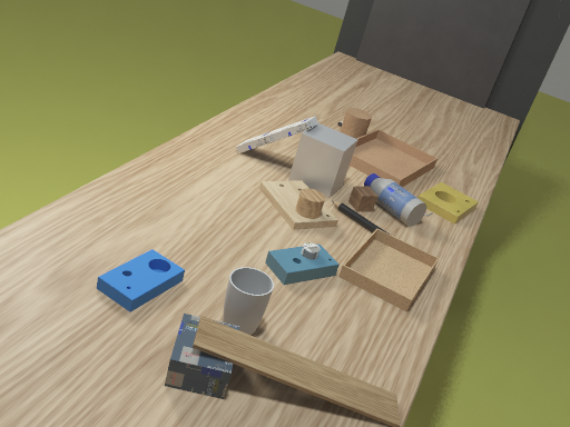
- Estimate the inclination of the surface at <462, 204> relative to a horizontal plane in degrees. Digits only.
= 1
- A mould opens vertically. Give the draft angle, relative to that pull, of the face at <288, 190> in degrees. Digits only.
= 89
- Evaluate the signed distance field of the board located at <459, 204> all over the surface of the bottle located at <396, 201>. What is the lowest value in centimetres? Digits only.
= 5.1
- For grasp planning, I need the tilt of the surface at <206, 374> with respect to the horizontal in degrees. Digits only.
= 89
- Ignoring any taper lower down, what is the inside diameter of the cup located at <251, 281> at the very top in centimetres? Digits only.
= 4.9
